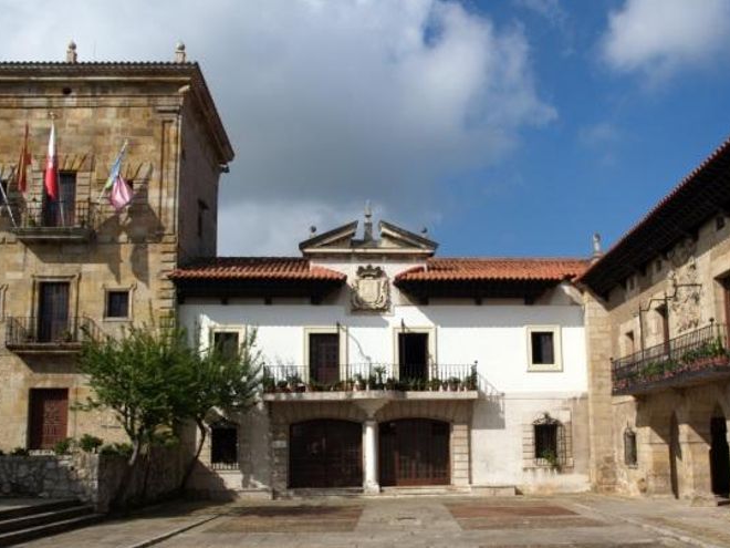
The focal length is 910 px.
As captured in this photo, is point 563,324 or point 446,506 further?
point 563,324

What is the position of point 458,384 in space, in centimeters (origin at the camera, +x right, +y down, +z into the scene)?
(259, 307, 2509)

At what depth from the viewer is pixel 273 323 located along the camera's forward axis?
2602 cm

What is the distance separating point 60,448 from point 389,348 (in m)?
9.49

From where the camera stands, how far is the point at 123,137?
26.0m

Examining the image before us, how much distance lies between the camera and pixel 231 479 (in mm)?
25050

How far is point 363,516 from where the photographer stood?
62.6ft

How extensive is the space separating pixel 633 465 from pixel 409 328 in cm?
715

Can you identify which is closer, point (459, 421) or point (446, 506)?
point (446, 506)

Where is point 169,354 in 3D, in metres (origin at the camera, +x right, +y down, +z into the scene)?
(-4.31, 1.78, 20.18)

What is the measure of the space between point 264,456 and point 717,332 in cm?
1291

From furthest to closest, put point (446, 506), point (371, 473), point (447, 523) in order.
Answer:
point (371, 473)
point (446, 506)
point (447, 523)

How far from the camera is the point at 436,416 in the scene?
25609mm

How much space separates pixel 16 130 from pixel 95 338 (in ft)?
21.3

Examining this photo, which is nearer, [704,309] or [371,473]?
[704,309]

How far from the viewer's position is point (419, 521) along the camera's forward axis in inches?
697

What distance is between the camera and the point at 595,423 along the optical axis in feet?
82.8

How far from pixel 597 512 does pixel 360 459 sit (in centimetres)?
813

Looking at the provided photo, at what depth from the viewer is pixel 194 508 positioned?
2161cm

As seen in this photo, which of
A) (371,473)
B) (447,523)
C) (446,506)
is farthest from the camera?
(371,473)

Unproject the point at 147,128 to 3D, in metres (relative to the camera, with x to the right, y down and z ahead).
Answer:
(-6.19, -4.13, 26.06)

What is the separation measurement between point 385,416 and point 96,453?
873 cm

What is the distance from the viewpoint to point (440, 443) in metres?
25.8
